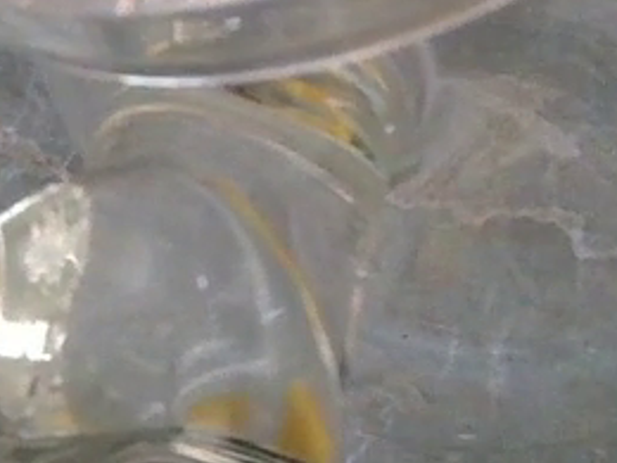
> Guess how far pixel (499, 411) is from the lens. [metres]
0.14
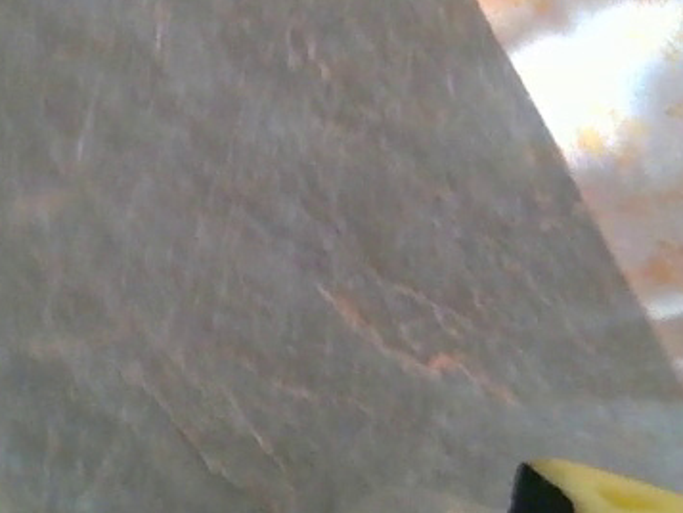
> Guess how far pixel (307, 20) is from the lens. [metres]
0.38
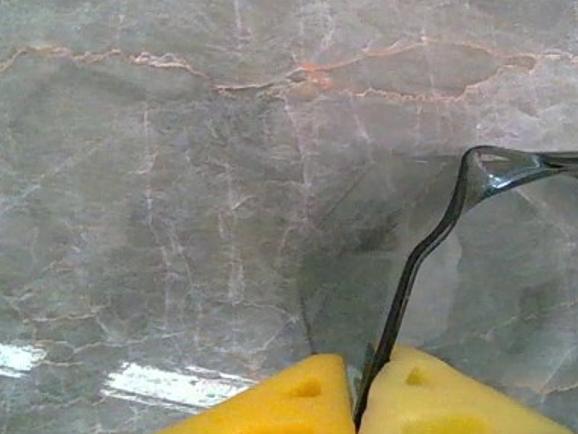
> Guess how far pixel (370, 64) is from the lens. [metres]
0.17
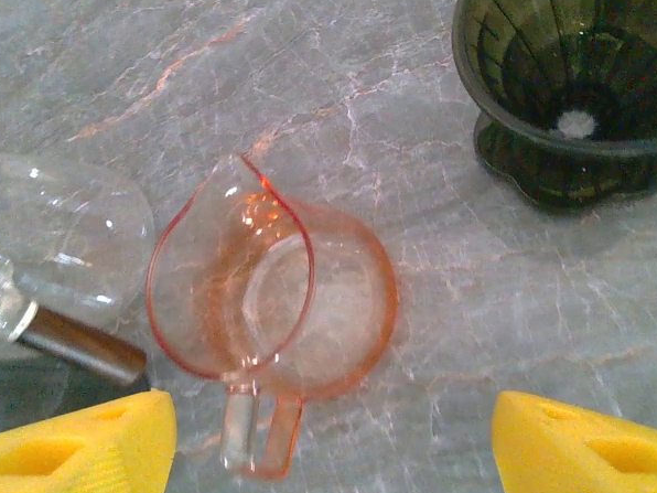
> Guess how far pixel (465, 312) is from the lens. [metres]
0.21
